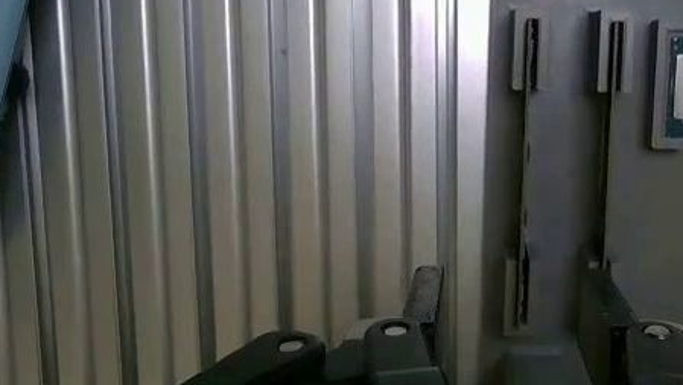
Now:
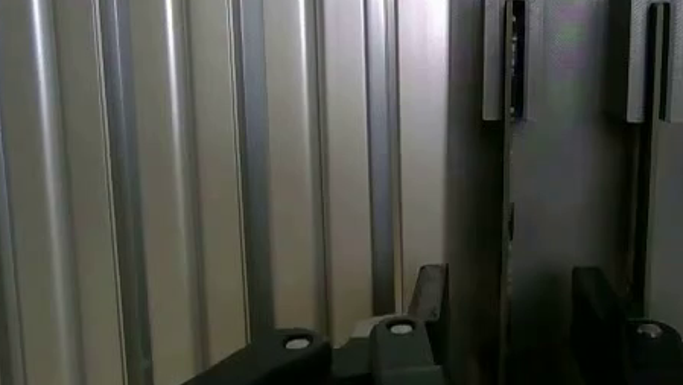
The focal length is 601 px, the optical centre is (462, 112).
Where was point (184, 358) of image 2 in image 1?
[315, 245]
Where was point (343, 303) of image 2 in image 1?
[418, 210]
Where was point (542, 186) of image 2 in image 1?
[547, 134]
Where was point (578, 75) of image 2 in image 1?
[570, 65]
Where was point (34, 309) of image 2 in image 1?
[219, 213]
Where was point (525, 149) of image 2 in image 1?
[536, 111]
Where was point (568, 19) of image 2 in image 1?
[564, 30]
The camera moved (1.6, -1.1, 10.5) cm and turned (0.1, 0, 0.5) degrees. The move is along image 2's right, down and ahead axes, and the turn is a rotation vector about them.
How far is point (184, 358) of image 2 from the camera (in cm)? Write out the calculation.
Match in image 1: (315, 245)
Lens distortion: small
With the camera's turn undone = (315, 245) rotated by (-0.1, 0, -0.5) degrees = (316, 247)
Parallax in x = 316 - 184 = 132 px
Pixels from centre = 316 - 462 = -146 px
Depth = (focal length * move right - pixels from centre * move ahead) / parallax = (601 * 1.6 - (-146) * 10.5) / 132 = (961.6 - (-1533)) / 132 = 2494.6 / 132 = 18.9 cm
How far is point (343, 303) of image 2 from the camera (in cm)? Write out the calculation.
Match in image 1: (418, 210)
Lens distortion: small
With the camera's turn undone = (418, 210) rotated by (-0.1, 0, -0.5) degrees = (419, 211)
Parallax in y = 211 - 303 = -92 px
Pixels from centre = 211 - 112 = 99 px
Depth = (focal length * move down - pixels from centre * move ahead) / parallax = (601 * (-1.1) - 99 * 10.5) / (-92) = (-661.1 - 1039.5) / (-92) = -1700.6 / (-92) = 18.5 cm
